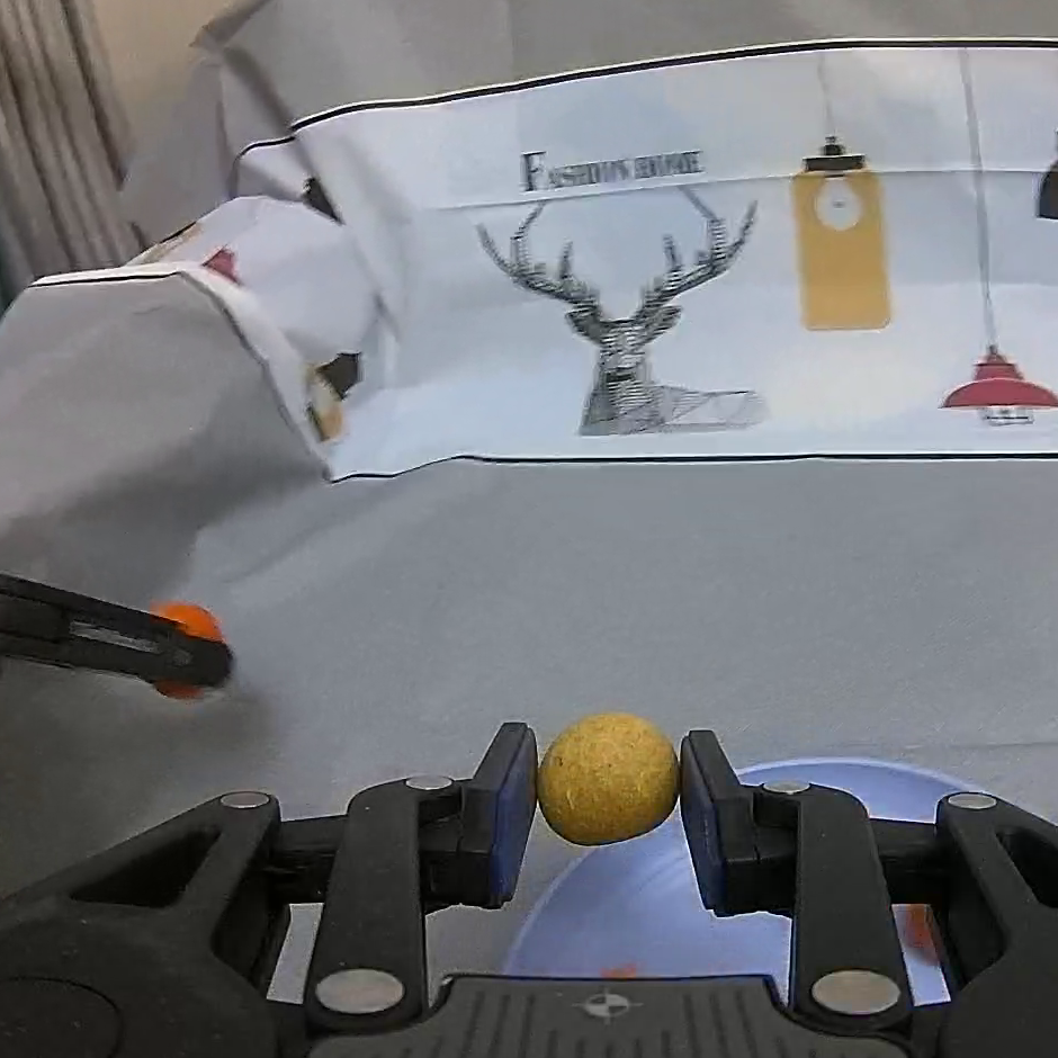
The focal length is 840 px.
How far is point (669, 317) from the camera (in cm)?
56.6
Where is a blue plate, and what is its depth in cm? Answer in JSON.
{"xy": [619, 922], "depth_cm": 26.8}
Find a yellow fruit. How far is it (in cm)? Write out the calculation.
Pixel: (608, 778)
Opposite edges: (596, 715), (621, 841)
Span in the image = √((621 − 596)² + (841 − 715)²) = 128 px
Real span ≈ 2.2 cm
Distance from the camera = focal length × real span / span in the image = 840 × 2.2 / 128 = 14.4 cm
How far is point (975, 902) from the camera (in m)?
0.071
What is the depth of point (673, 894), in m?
0.274
